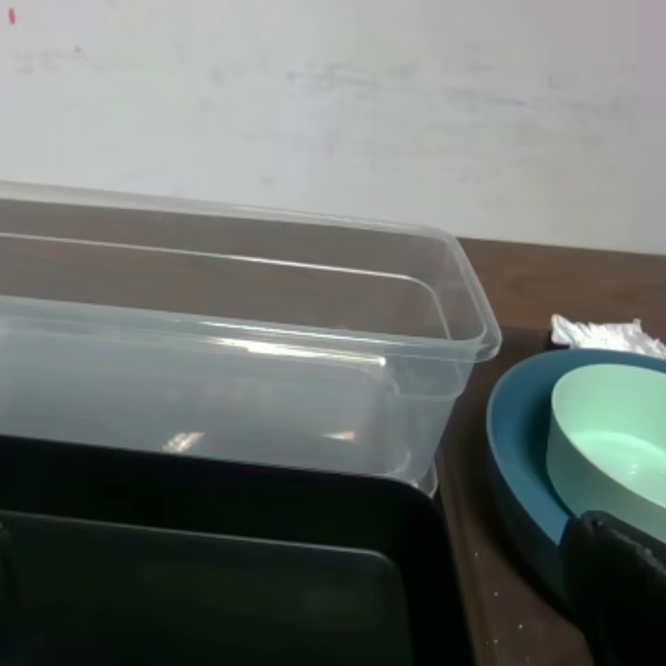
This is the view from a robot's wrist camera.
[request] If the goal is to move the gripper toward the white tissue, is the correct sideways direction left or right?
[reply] right
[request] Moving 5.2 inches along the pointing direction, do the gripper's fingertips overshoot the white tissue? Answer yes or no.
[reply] no
